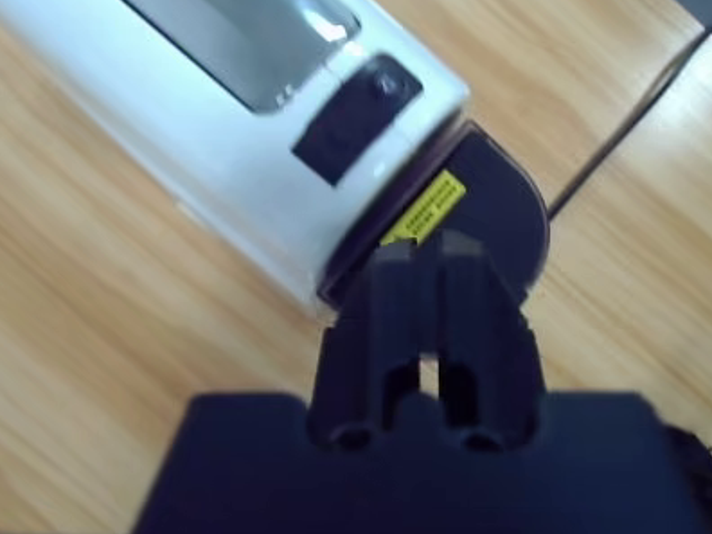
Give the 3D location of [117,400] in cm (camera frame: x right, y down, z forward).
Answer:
(-15.4, 8.7, 36.8)

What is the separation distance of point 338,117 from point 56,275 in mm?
281

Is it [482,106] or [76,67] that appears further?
[482,106]

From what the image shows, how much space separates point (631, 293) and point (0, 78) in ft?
1.59

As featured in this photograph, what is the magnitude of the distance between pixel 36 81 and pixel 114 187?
93 mm

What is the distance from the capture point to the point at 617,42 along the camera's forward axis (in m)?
0.43

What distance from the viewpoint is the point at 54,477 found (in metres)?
0.36

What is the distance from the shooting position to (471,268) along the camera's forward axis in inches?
3.64

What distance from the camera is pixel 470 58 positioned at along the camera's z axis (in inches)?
16.62

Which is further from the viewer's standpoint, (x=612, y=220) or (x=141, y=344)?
(x=612, y=220)

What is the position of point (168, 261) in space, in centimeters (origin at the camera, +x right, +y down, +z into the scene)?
(-12.8, -0.4, 38.4)

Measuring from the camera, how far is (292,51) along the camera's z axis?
0.18 metres

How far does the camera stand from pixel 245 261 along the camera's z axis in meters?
0.39

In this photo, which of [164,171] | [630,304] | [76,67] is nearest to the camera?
[76,67]

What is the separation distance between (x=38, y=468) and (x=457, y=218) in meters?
0.31

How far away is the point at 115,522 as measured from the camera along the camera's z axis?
0.36 meters

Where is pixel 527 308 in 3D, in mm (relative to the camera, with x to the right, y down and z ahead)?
(130, 32, 394)

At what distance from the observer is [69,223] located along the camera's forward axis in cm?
38.4

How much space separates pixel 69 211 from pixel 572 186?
1.200 ft

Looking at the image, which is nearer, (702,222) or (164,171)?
(164,171)

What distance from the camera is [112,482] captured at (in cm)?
36.0

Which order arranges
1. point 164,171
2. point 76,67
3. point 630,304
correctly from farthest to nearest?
point 630,304 → point 164,171 → point 76,67

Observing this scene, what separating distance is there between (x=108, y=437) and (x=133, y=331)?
0.07 meters
